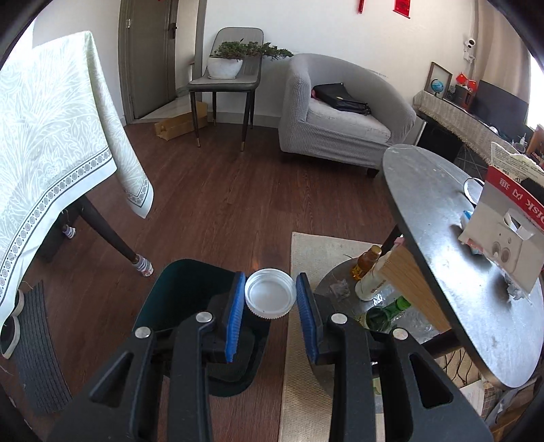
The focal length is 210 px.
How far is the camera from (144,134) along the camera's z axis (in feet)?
4.53

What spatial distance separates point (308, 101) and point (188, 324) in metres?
1.02

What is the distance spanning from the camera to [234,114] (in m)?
1.50

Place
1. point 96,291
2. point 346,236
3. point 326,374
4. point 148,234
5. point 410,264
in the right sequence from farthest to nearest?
1. point 346,236
2. point 148,234
3. point 96,291
4. point 326,374
5. point 410,264

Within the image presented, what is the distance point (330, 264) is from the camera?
2.435ft

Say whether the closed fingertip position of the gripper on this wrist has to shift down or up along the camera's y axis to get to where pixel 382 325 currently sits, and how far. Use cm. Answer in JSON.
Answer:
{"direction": "down", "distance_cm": 17.4}

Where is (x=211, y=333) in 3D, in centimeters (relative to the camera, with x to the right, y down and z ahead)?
(-2.3, 4.3, 7.2)

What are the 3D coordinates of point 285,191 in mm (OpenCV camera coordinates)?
(72, -161, 1004)

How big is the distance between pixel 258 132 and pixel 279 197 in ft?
2.50

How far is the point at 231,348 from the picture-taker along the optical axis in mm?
70

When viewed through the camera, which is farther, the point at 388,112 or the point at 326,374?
the point at 388,112

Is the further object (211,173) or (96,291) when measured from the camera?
(211,173)

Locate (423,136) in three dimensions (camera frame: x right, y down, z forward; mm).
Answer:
(1147, -668, 1150)

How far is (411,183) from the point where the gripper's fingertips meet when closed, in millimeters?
215

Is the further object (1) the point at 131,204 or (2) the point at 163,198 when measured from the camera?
(2) the point at 163,198

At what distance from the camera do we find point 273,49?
3.141 ft

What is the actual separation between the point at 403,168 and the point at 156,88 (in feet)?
8.30

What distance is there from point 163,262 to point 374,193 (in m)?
1.13

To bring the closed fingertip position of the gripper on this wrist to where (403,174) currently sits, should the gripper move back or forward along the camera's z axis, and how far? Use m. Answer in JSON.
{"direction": "forward", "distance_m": 0.097}

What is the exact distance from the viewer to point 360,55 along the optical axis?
103.3cm

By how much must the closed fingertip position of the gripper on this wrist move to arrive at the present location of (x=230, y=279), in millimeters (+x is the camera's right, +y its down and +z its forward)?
(-76, 69, 255)

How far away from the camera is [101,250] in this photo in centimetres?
64.7

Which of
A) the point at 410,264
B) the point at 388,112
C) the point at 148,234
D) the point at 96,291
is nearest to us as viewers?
the point at 410,264

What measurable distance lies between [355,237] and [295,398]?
2.215 ft

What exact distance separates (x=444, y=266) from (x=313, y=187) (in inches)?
37.79

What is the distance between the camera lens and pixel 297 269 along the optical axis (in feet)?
2.35

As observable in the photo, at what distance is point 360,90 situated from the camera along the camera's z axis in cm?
106.9
